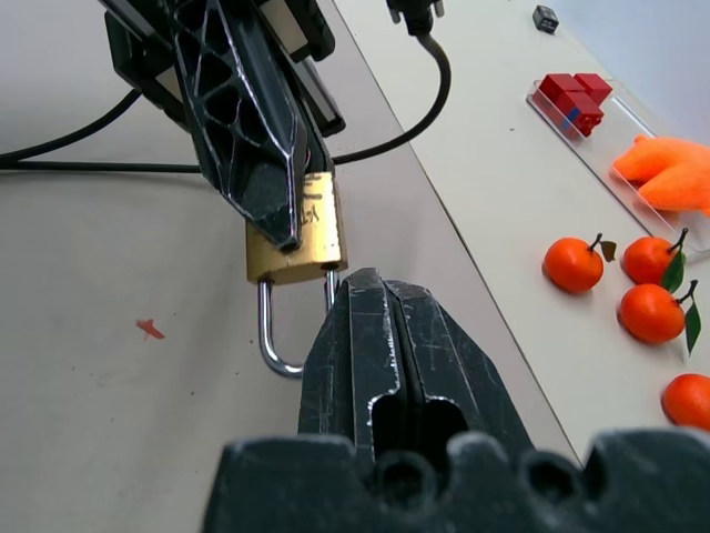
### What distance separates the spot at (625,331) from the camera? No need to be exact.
31cm

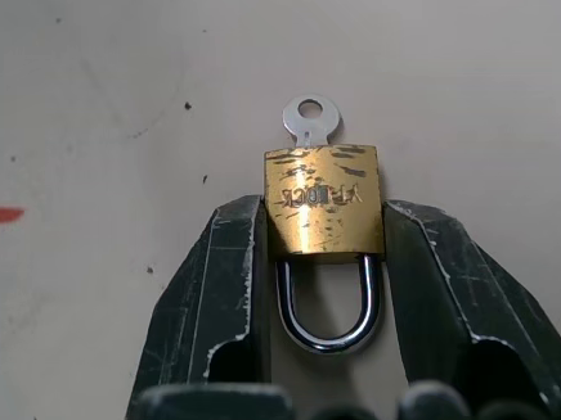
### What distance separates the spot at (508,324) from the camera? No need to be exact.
7cm

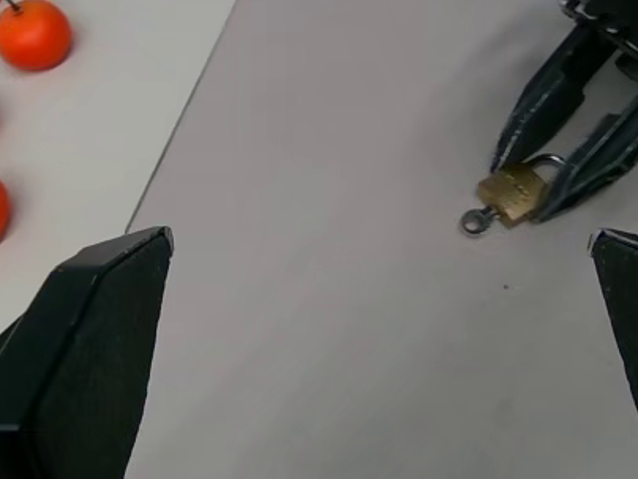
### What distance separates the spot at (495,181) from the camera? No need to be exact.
25cm

